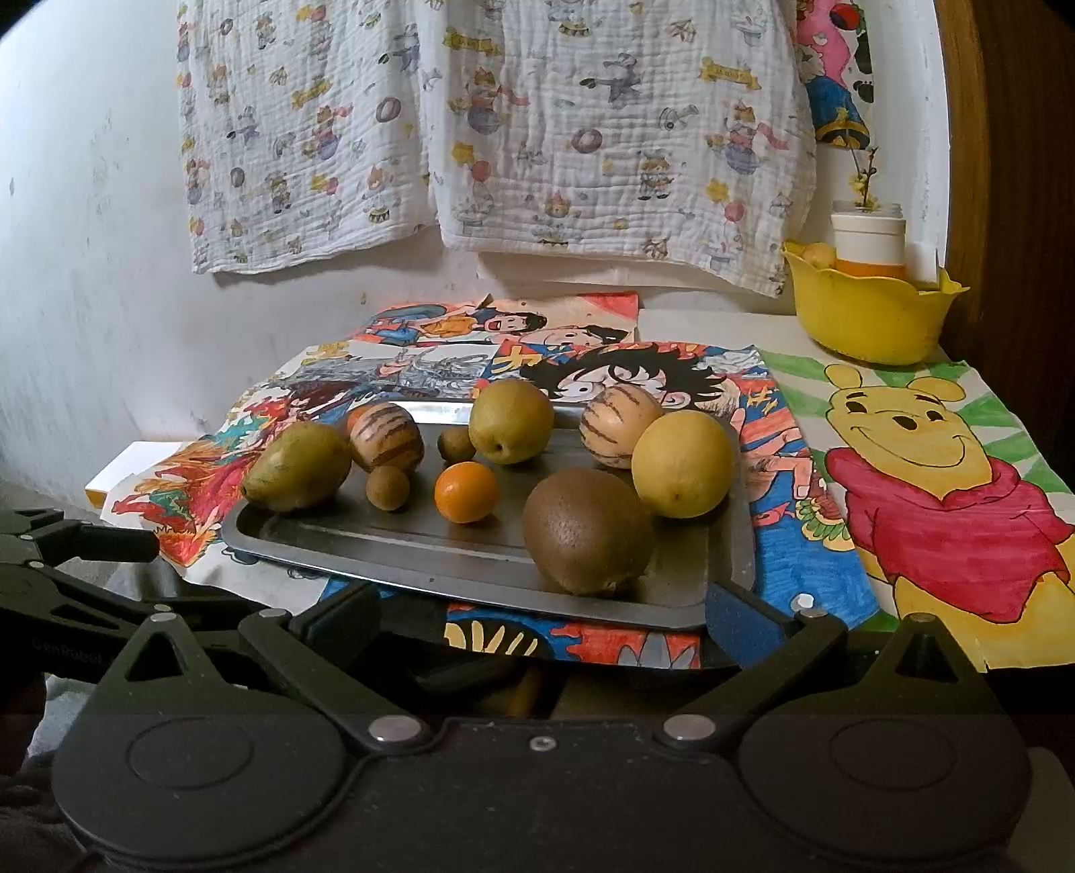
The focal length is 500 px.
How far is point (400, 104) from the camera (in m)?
0.512
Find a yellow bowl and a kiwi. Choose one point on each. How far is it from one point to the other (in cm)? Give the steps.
Yellow bowl: at (875, 319), depth ≈ 38.7 cm
Kiwi: at (386, 486), depth ≈ 29.0 cm
Difference across the image ≈ 43.4 cm
Depth difference = 38.7 - 29.0 = 9.7 cm
Total distance = sqrt(difference across the image^2 + depth difference^2) = sqrt(43.4^2 + 9.7^2) = 44.5 cm
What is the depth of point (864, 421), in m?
0.348
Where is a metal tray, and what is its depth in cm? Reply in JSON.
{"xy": [416, 550], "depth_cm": 26.9}
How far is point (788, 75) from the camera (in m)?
0.384
